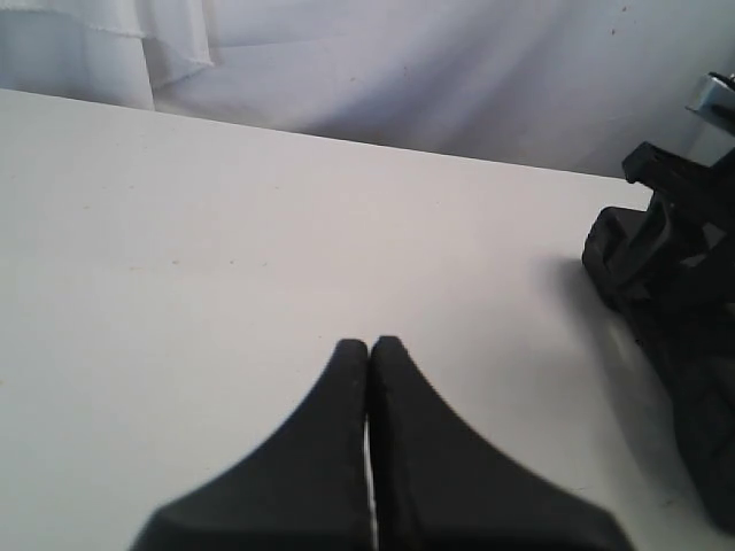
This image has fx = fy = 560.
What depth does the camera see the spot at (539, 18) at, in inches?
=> Around 30.5 in.
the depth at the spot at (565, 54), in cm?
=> Around 80.3 cm.
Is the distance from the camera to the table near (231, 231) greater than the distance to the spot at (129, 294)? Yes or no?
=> Yes.
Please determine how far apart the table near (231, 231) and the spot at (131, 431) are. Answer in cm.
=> Around 21.2 cm.
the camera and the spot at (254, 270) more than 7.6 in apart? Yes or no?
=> Yes.
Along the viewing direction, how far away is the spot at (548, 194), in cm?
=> Around 62.5 cm.
